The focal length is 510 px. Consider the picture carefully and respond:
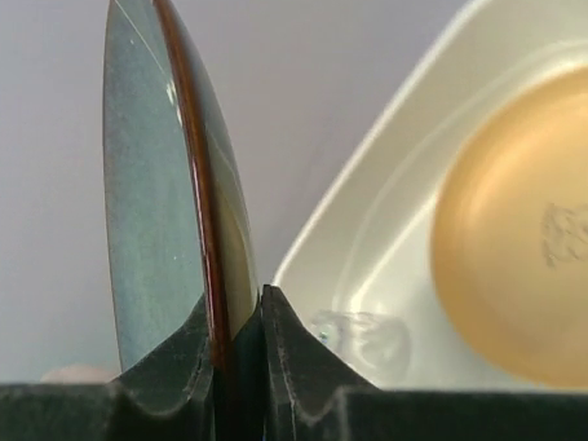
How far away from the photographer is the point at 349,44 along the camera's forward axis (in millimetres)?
408

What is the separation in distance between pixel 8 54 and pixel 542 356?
15.81 inches

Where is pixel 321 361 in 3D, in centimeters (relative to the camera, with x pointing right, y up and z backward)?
(0.5, -2.5, -9.0)

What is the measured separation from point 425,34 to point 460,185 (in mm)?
127

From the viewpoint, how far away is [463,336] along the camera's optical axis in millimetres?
363

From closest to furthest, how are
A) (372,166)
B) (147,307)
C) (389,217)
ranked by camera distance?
(147,307) → (372,166) → (389,217)

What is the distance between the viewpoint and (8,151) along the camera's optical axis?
0.360 metres

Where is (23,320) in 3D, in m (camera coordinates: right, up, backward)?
(-0.253, -0.093, -0.451)

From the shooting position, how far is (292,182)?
46.7 cm

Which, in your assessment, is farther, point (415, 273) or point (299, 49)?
point (415, 273)

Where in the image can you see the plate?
[153,177]

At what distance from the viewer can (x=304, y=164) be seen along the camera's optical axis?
46.0cm

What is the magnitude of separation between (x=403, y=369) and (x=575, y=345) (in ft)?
0.460

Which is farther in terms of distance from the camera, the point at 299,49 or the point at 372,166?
the point at 372,166

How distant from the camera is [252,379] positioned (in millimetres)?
98

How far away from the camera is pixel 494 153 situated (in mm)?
396

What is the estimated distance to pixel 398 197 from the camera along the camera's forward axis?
0.446m

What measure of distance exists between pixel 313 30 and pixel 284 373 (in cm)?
34.9
